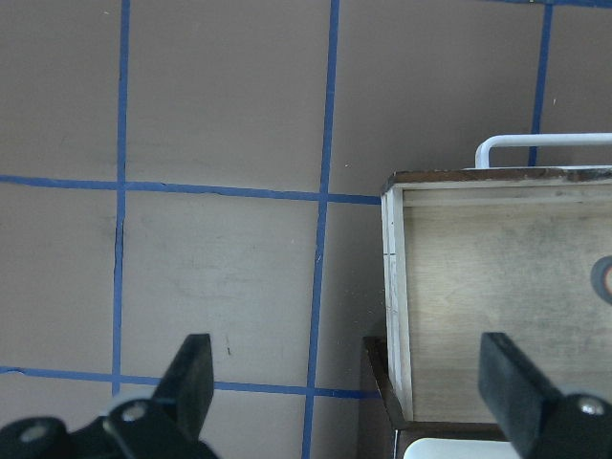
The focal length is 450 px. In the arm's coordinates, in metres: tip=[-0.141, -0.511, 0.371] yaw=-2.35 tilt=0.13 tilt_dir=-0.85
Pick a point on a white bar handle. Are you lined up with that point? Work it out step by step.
White bar handle: pixel (594, 138)
Going straight down, the gripper lands at: (328, 237)
Offset right in the image: about 0.233 m
Offset up in the image: about 0.097 m
Image right, in the arm's axes = (cos(yaw), sin(yaw)) = (cos(-2.35), sin(-2.35)) = (-0.703, -0.711)
Image up, in the arm's axes = (-sin(yaw), cos(yaw)) = (0.711, -0.703)
Move = offset right * image right + offset up * image up = 0.233 * (-0.703, -0.711) + 0.097 * (0.711, -0.703) = (-0.095, -0.234) m
Target = tip + move = (-0.141, -0.511) + (-0.095, -0.234) = (-0.236, -0.745) m
Length of the move = sqrt((-0.095)^2 + (-0.234)^2) = 0.253 m
Lined up (within 0.02 m)? 0.253 >= 0.02, so no
